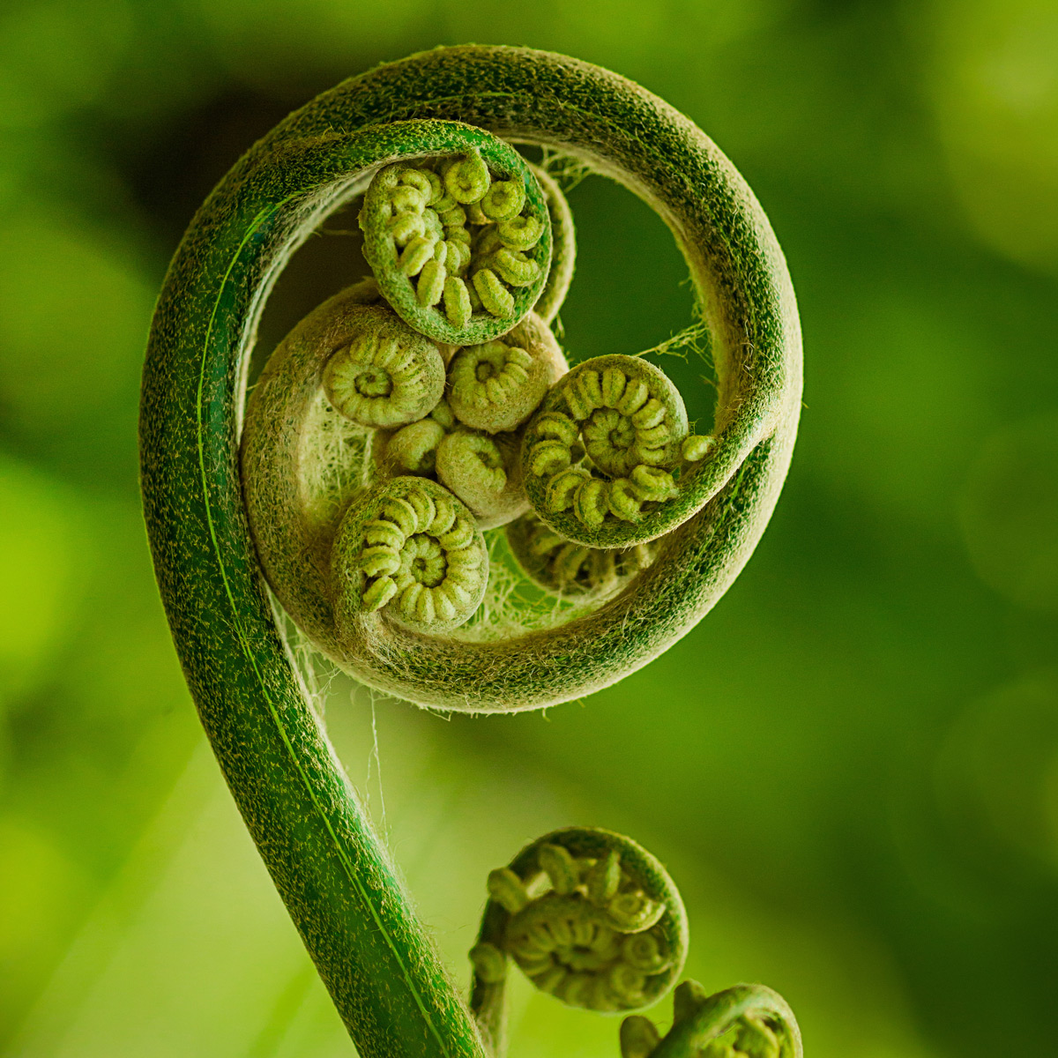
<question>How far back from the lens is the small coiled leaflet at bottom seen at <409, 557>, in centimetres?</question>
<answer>About 10.8 centimetres.</answer>
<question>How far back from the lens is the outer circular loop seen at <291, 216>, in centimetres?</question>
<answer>About 11.4 centimetres.</answer>
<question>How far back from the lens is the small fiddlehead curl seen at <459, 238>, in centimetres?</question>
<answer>About 10.7 centimetres.</answer>
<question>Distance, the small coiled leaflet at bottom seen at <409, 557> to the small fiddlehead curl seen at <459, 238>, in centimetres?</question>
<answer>Estimated: 2.4 centimetres.</answer>
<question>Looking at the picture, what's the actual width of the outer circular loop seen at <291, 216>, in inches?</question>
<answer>Maybe 2.0 inches.</answer>
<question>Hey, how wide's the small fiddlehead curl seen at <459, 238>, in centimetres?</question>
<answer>1.5 centimetres or so.</answer>
